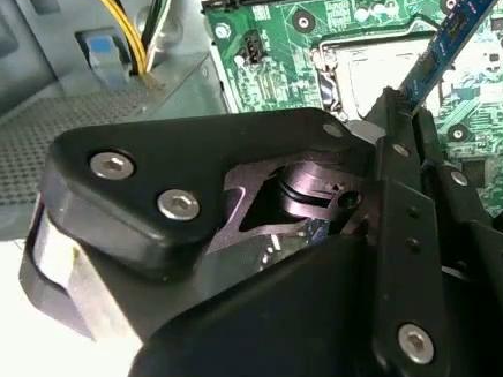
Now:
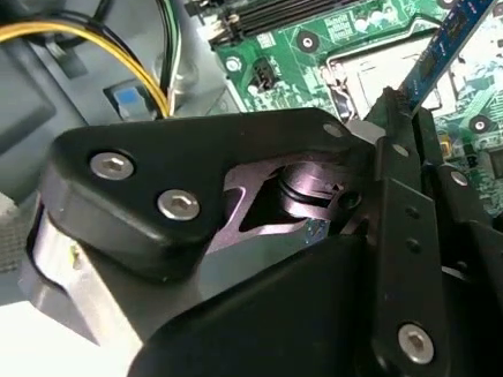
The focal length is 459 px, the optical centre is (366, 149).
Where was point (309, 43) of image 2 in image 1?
[305, 23]
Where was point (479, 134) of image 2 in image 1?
[455, 142]
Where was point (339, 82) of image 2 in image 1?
[328, 68]
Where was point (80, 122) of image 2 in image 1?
[42, 63]
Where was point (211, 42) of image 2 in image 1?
[204, 4]
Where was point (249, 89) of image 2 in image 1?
[235, 59]
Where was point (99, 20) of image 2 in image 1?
out of view
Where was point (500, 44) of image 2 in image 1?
[492, 58]
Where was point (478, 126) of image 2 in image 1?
[456, 134]
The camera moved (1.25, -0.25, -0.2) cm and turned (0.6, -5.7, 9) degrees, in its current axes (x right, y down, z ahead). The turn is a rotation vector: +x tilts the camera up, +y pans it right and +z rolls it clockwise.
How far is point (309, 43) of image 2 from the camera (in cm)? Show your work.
In image 1: (305, 23)
Lens distortion: small
With the camera's turn undone = (305, 23) rotated by (-0.6, 5.7, -9) degrees = (333, 37)
Parallax in x = 333 - 309 = 24 px
Pixels from centre = 333 - 366 = -33 px
Depth = (focal length * move right - pixels from centre * move ahead) / parallax = (459 * 1.25 - (-33) * (-0.2)) / 24 = (573.75 - 6.6) / 24 = 567.15 / 24 = 23.6 cm
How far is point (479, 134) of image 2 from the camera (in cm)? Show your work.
In image 1: (455, 142)
Lens distortion: small
With the camera's turn undone = (455, 142) rotated by (-0.6, 5.7, -9) degrees = (501, 129)
Parallax in x = 501 - 479 = 22 px
Pixels from centre = 501 - 366 = 135 px
Depth = (focal length * move right - pixels from centre * move ahead) / parallax = (459 * 1.25 - 135 * (-0.2)) / 22 = (573.75 - (-27)) / 22 = 600.75 / 22 = 27.3 cm
